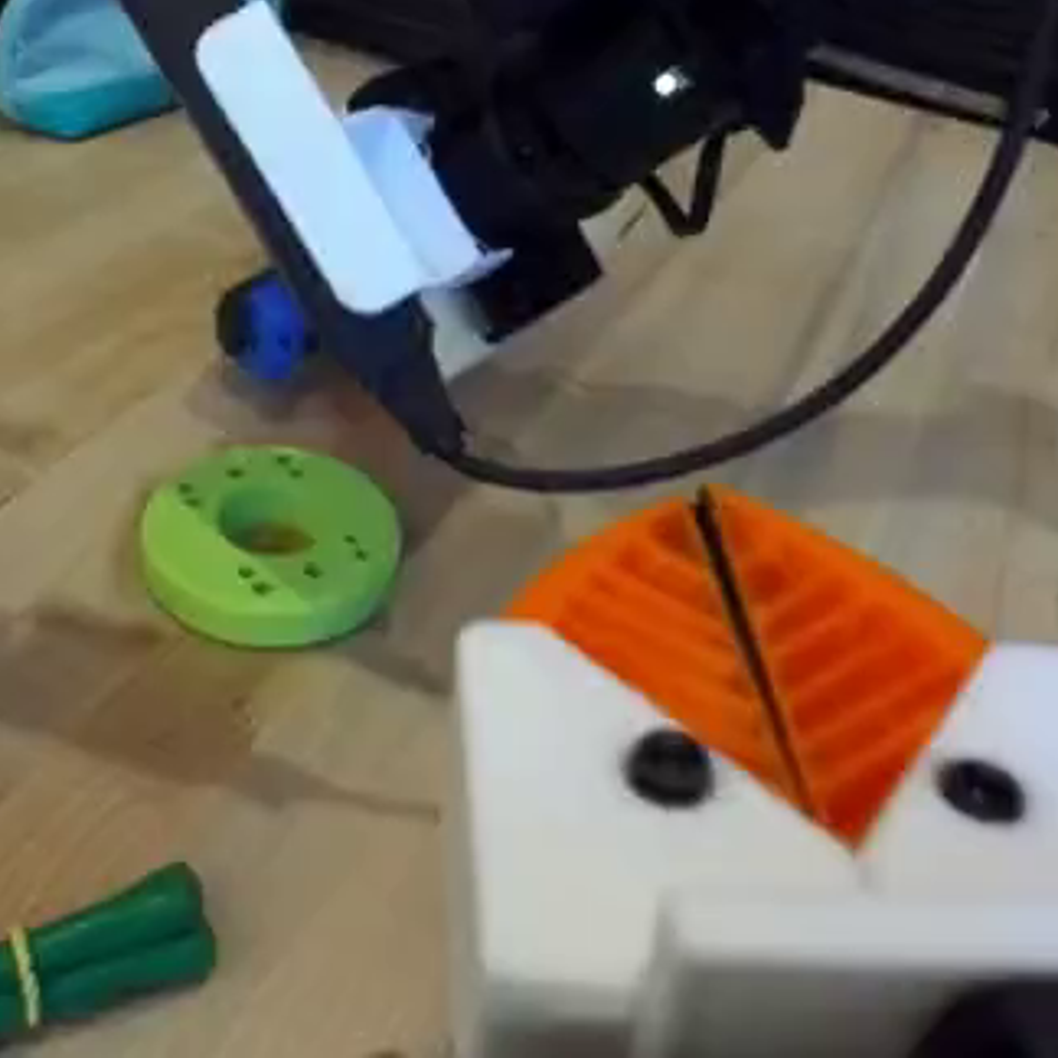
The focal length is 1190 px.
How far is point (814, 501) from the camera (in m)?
0.479
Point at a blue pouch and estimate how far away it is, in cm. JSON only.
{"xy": [76, 83], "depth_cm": 66.8}
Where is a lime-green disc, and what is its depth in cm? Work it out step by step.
Position in the image: (266, 524)
Opposite edges: (142, 546), (400, 546)
Apparent span = 400 − 142 = 258 px
Actual span ≈ 8.6 cm
Depth = focal length × actual span ÷ apparent span = 1190 × 8.6 ÷ 258 = 39.7 cm
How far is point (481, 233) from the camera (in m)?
0.388
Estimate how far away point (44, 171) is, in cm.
64.7
